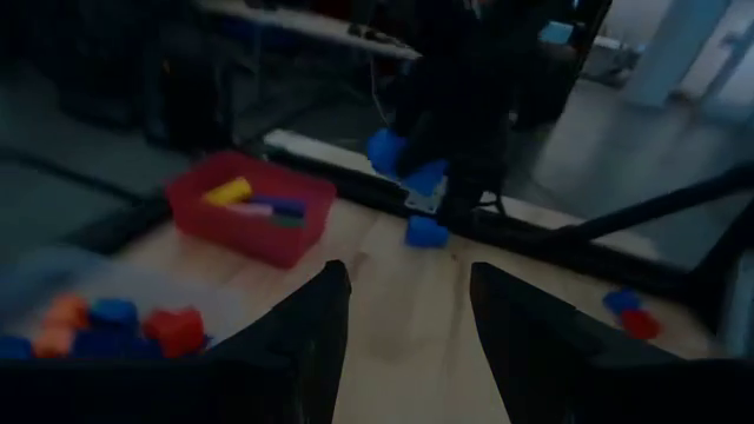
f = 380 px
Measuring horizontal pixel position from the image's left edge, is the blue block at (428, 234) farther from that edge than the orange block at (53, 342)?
Yes
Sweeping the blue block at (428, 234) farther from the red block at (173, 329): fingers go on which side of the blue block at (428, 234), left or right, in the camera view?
Left
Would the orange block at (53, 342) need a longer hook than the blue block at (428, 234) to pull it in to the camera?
No
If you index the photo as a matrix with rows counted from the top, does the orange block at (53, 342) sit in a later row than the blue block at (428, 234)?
Yes
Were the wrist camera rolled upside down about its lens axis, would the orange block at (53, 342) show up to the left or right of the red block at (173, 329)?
Right
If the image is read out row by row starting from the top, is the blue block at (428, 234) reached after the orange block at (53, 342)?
No
